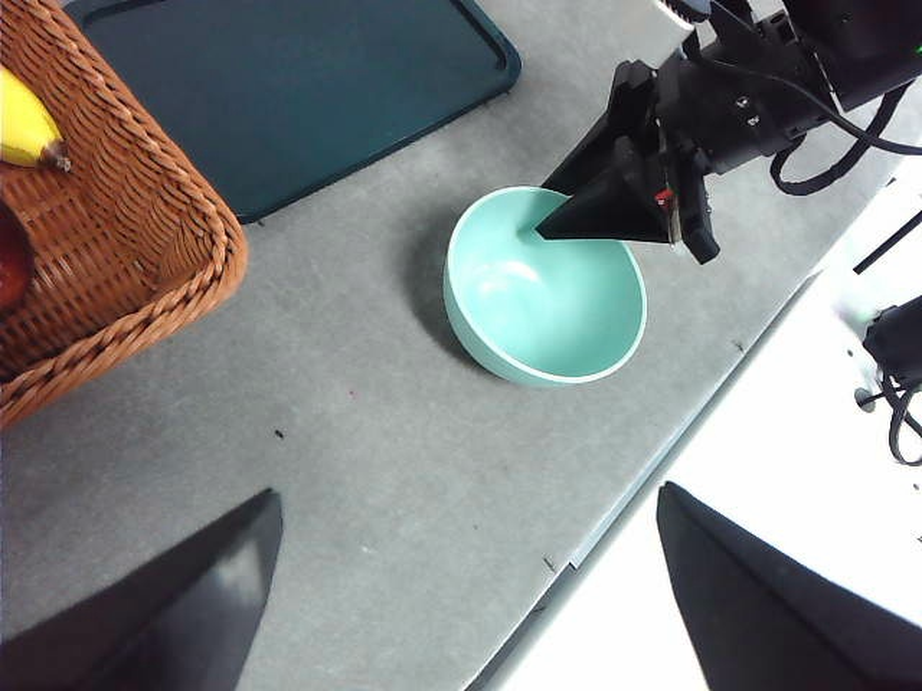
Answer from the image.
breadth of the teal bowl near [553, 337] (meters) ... 0.117
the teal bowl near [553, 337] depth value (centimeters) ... 40.0
